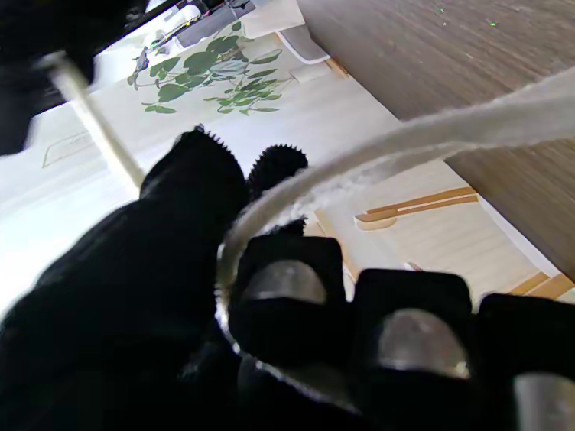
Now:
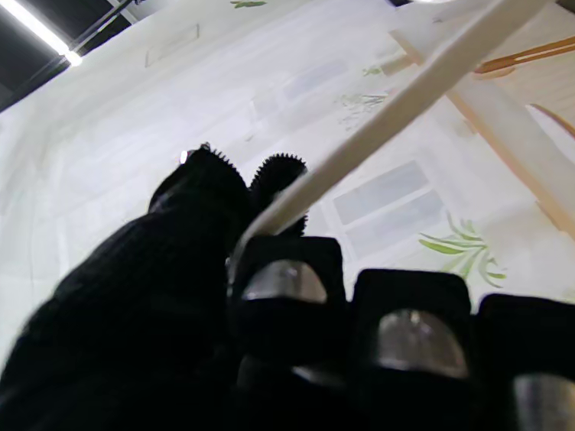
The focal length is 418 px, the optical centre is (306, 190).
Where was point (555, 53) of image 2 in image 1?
[432, 206]
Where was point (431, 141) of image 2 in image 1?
hidden
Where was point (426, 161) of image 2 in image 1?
hidden
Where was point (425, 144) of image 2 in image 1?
hidden
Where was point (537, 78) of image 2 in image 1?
[416, 233]
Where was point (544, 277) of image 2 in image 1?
out of view
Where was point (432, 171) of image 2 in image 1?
hidden
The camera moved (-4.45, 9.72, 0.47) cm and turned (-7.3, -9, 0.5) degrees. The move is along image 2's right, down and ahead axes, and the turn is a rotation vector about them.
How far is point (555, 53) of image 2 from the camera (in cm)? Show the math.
Match in image 1: (432, 206)
Lens distortion: small
With the camera's turn undone = (432, 206) rotated by (7.3, 9, -0.5) degrees = (508, 150)
Parallax in y = 150 − 53 = 97 px
Pixels from centre = 150 − 190 = -40 px
Depth = (focal length × move down − pixels from centre × move ahead) ÷ parallax = (418 × 9.72 − (-40) × 0.47) ÷ 97 = (4062.96 − (-18.8)) ÷ 97 = 4081.76 ÷ 97 = 42.1 cm
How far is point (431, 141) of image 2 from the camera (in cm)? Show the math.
Match in image 1: hidden, so can't triangulate
Depth by eye ≈ 39.9 cm
